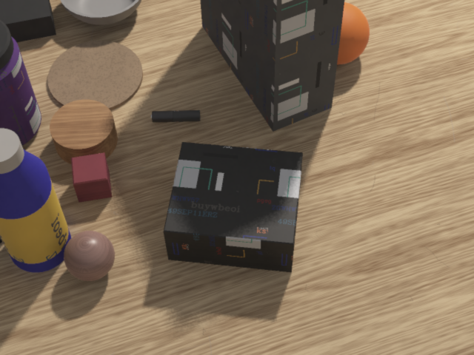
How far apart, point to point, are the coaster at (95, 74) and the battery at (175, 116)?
9.8 cm
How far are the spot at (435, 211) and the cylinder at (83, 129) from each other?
31.1 cm
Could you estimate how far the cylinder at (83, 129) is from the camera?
70.5 cm
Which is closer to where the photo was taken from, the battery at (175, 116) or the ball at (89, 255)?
The ball
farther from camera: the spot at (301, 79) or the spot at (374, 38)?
The spot at (374, 38)
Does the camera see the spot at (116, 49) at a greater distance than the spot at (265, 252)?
Yep
